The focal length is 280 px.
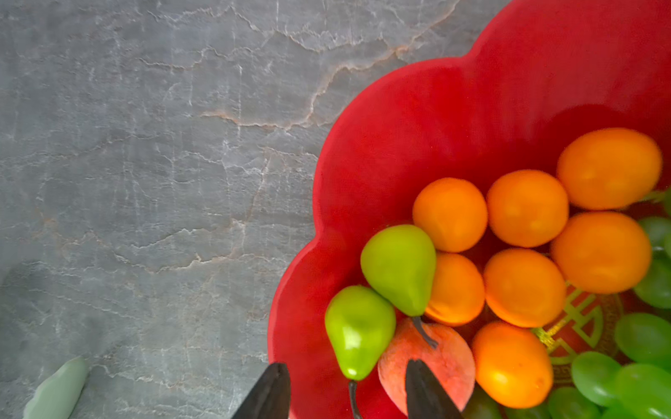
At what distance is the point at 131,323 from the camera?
0.217 metres

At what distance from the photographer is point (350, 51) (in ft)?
0.563

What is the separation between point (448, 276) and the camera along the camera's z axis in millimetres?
125

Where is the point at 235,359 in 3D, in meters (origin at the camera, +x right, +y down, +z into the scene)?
(-0.067, 0.094, 0.191)

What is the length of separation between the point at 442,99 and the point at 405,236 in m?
0.055

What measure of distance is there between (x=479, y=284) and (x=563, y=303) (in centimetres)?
3.3

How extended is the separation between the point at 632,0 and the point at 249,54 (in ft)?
0.616

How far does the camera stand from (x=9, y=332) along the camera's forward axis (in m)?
0.257

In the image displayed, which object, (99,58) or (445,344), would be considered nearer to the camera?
(445,344)

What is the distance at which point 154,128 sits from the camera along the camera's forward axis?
0.702 ft

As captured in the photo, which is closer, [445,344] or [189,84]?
[445,344]

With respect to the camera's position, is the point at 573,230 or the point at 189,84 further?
the point at 189,84

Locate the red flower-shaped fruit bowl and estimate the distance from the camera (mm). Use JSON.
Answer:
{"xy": [519, 73], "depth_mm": 112}

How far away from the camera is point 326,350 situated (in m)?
0.133

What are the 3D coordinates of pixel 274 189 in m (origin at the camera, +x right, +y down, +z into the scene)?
(-0.039, -0.011, 0.185)

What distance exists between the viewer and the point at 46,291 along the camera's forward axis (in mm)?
244

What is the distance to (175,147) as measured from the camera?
208mm

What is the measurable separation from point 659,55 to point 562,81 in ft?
0.092
